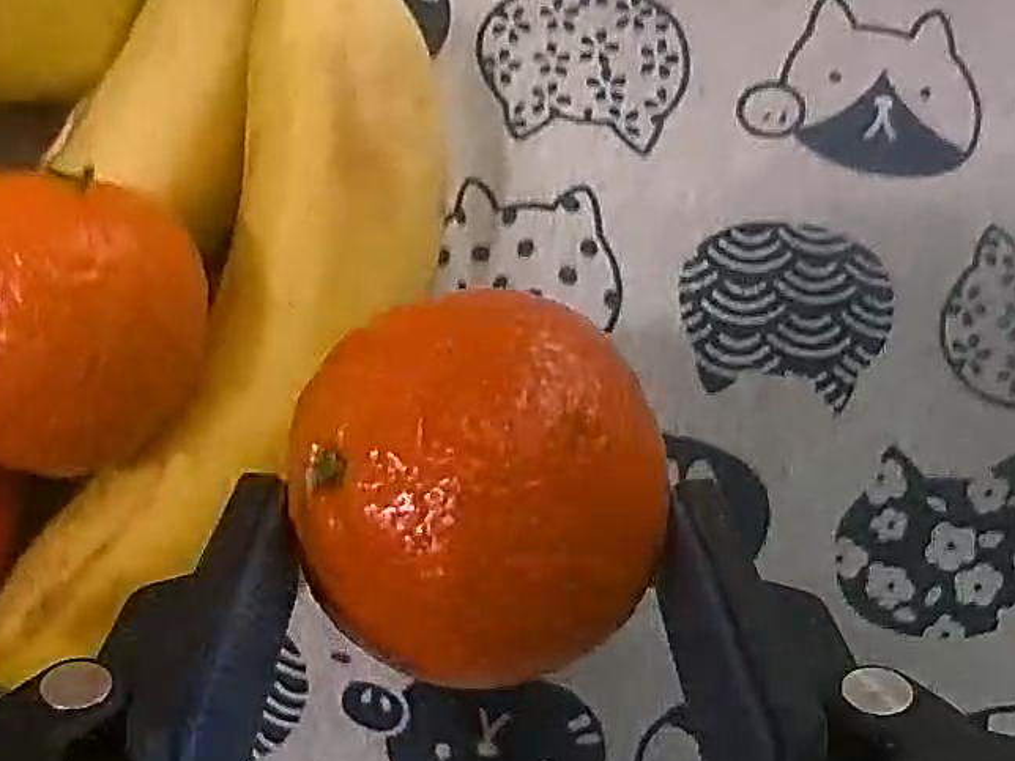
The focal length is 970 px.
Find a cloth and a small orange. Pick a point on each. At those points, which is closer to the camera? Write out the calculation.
Cloth: pixel (1001, 128), depth ≈ 17.6 cm
Small orange: pixel (476, 449), depth ≈ 9.9 cm
Compare the depths: 9.9 < 17.6
Answer: small orange
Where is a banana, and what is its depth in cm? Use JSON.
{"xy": [344, 114], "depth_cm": 15.7}
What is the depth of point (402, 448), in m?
0.101
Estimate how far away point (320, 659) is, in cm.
16.5
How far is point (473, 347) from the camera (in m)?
0.107
